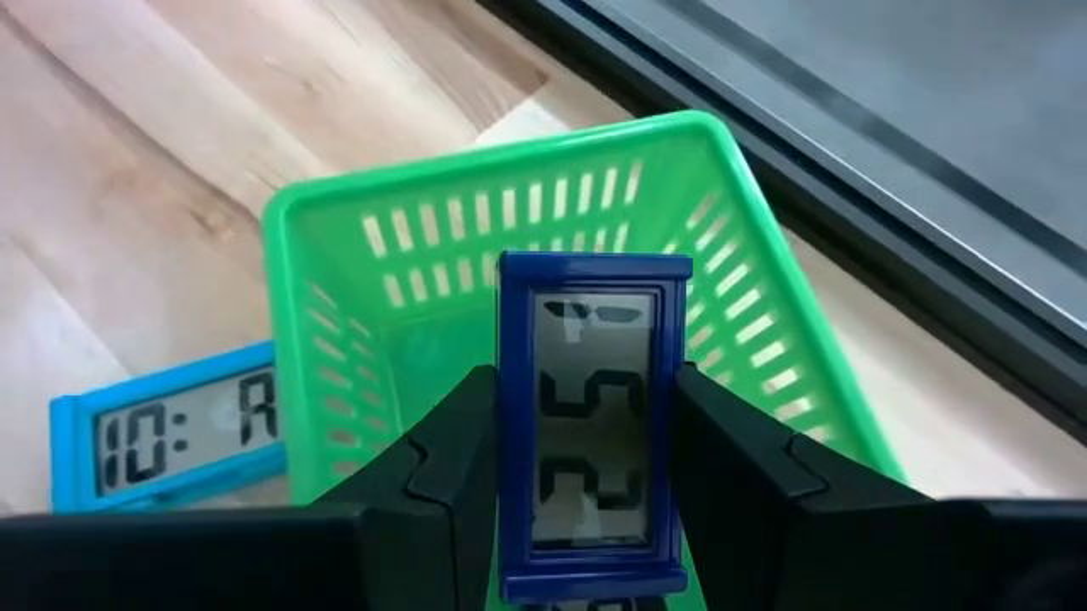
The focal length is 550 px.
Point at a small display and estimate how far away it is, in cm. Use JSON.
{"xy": [167, 435], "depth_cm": 14.4}
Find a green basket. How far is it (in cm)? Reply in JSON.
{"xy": [386, 236], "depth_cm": 13.7}
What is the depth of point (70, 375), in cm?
15.8
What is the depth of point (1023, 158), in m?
0.217
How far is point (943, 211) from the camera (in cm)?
20.1
